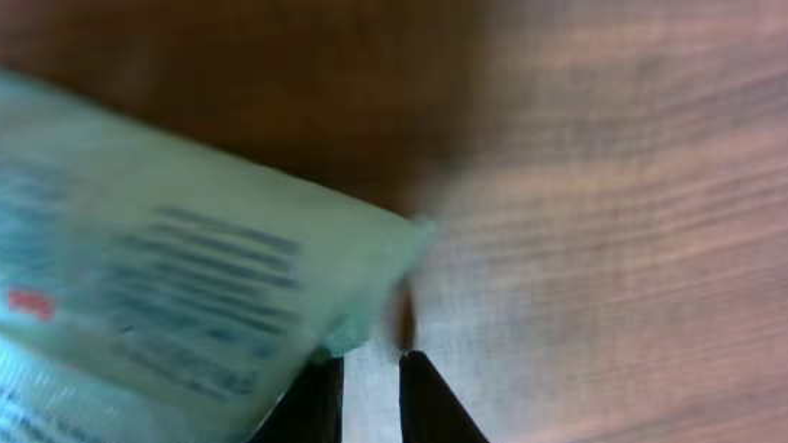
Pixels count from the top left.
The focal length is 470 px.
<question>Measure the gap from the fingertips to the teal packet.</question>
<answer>About 4.8 cm.</answer>
